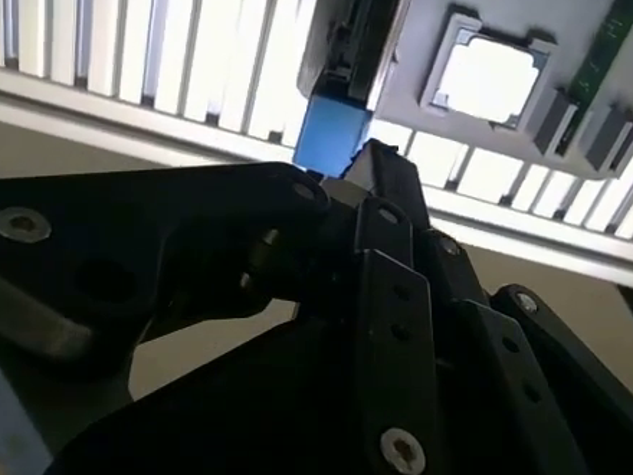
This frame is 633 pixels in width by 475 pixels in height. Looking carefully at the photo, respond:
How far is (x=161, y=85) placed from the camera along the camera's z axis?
1.142 feet

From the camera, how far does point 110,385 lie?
0.075 m

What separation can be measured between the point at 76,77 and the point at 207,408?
334 millimetres

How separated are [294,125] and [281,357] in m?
0.286

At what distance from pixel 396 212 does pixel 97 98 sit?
0.290m

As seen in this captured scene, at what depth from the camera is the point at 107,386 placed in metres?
0.075

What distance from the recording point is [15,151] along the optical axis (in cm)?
39.0

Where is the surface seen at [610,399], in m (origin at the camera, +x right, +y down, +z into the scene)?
(0.050, 0.028, 0.095)

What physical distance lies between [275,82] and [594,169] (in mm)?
199

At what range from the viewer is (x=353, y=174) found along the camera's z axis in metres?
0.157

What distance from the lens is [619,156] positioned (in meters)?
0.319

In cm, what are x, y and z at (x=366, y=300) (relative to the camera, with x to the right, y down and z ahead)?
(0.8, 1.0, 8.8)

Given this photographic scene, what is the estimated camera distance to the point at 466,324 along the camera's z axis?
9.8cm

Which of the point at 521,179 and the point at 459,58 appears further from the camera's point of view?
the point at 521,179

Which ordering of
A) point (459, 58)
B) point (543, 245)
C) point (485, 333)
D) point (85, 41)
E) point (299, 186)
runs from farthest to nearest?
point (543, 245) > point (85, 41) > point (459, 58) > point (299, 186) > point (485, 333)

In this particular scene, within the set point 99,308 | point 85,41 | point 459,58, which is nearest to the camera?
point 99,308

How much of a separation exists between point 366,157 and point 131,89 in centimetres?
24.3

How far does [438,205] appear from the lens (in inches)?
15.00

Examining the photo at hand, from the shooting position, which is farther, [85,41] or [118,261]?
[85,41]

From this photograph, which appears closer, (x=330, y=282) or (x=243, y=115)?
(x=330, y=282)

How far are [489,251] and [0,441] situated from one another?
373mm

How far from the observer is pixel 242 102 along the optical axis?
350mm

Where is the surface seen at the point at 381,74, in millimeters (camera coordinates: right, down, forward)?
(20, -51, 174)
